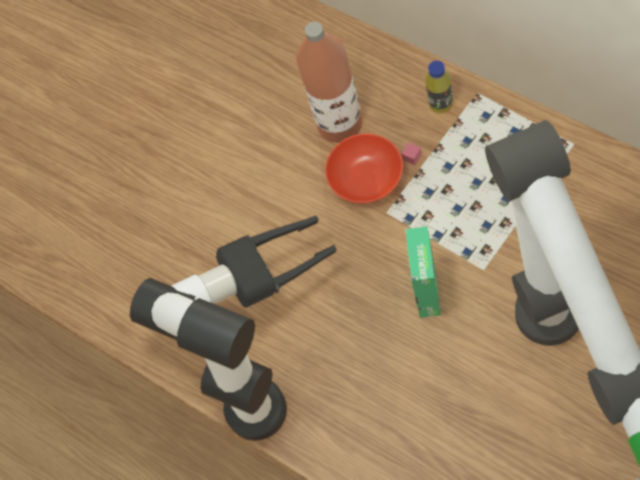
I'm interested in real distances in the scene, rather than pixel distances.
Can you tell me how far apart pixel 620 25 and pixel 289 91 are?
25.24 inches

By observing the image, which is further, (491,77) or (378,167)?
(491,77)

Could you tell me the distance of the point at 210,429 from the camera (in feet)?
9.593

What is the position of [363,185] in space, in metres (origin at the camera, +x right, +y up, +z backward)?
(0.080, 0.100, -2.276)

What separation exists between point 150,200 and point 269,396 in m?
0.478

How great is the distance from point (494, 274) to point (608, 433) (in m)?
0.339

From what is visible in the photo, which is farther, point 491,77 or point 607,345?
point 491,77

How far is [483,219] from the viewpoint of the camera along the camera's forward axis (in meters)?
2.214

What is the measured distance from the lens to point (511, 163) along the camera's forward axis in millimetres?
1729

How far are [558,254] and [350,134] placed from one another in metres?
0.657

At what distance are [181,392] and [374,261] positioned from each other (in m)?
0.413

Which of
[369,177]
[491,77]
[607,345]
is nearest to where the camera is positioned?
[607,345]

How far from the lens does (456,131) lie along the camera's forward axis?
2.298m

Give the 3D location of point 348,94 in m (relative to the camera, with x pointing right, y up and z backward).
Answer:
(0.051, 0.260, -2.204)

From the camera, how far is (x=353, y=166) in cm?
229.6

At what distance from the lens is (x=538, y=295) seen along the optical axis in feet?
6.458

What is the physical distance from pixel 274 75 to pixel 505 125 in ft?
1.521

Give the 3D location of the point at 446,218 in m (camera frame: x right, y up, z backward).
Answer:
(0.228, 0.039, -2.226)

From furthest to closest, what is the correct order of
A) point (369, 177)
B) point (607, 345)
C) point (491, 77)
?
point (491, 77) → point (369, 177) → point (607, 345)

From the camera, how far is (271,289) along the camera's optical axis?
6.774 feet

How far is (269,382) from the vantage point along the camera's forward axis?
6.536 feet

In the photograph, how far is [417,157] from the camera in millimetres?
2273
